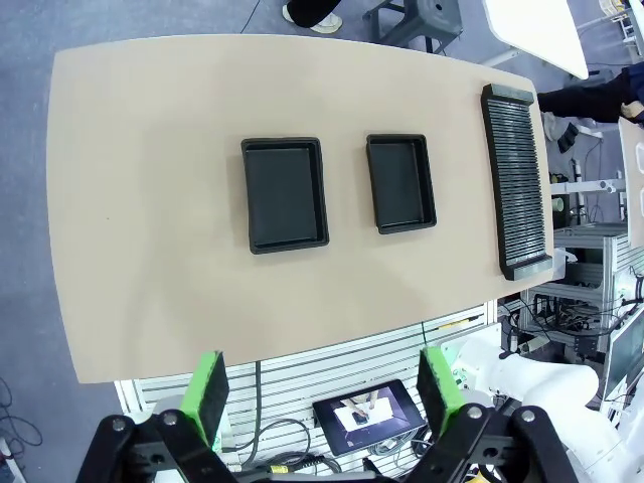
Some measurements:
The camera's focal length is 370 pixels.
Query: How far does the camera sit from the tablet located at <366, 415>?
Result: 79.4 centimetres
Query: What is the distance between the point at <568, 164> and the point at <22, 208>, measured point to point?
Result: 342.9 centimetres
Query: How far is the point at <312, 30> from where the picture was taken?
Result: 150.7 centimetres
